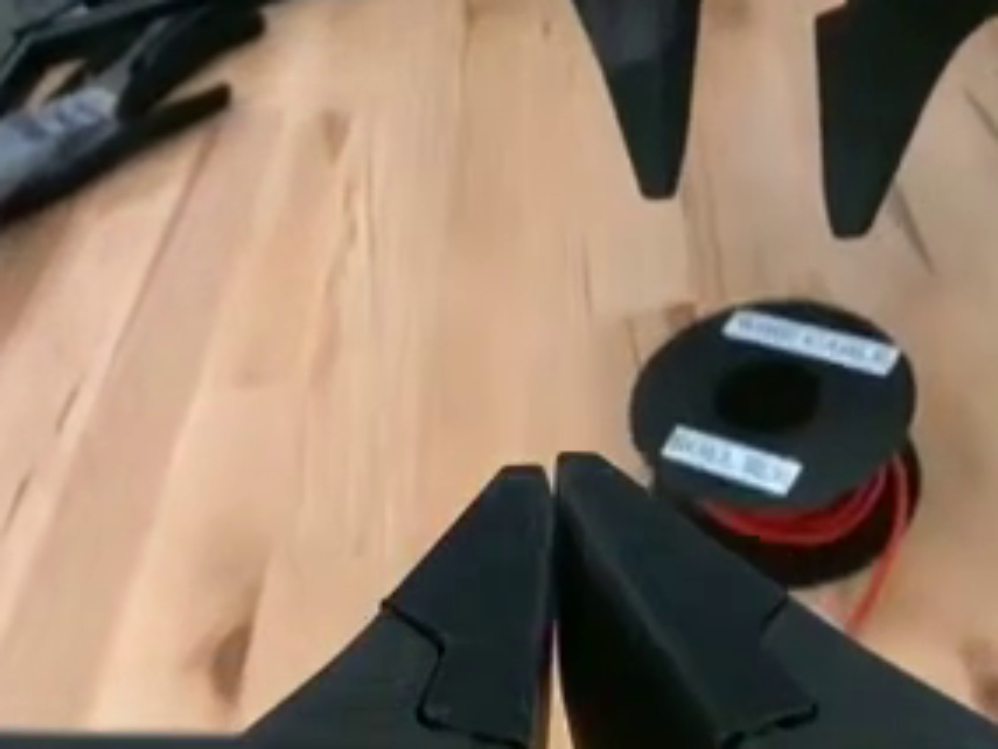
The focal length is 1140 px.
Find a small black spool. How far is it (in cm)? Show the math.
Pixel: (744, 383)
Endpoints: (635, 442), (908, 442)
Apparent span = 908 - 635 = 273 px
Real span ≈ 6.2 cm
Depth = focal length * real span / apparent span = 1140 * 6.2 / 273 = 25.9 cm
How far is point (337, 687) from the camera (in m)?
0.062
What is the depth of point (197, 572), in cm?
34.0
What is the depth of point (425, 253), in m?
0.425
